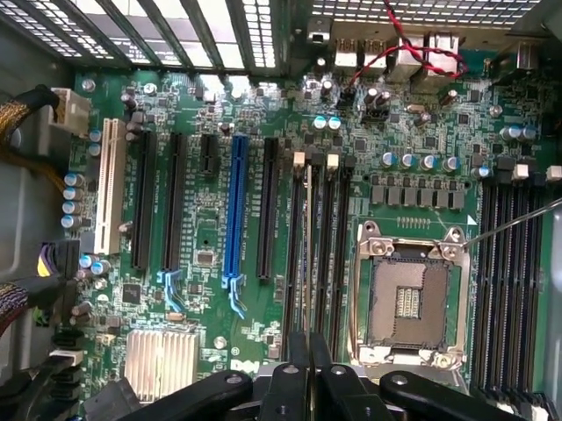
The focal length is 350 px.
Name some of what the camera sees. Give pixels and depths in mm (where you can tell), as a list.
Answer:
- ram [307,238]
- open CPU socket [412,299]: 226 mm

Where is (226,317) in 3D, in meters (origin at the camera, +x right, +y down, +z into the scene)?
(-0.036, 0.068, 0.229)

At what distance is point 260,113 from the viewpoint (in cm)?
23.0

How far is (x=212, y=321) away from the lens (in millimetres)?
229

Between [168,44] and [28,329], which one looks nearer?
[168,44]

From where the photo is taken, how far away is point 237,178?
22.1 centimetres

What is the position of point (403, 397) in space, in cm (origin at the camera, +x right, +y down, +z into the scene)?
(3.4, 5.1, 9.5)

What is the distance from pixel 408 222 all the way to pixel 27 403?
0.815ft

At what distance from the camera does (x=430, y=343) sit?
0.733 ft

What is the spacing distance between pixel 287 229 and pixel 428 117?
4.50 inches

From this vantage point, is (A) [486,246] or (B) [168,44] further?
(A) [486,246]

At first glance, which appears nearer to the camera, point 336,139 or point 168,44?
point 168,44

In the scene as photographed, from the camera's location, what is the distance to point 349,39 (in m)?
0.21

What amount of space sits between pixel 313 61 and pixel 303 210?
9.9cm

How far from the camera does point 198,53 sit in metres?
0.21

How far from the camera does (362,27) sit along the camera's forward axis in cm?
19.8

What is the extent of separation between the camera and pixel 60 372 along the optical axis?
22.0cm

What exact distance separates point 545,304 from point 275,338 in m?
0.18
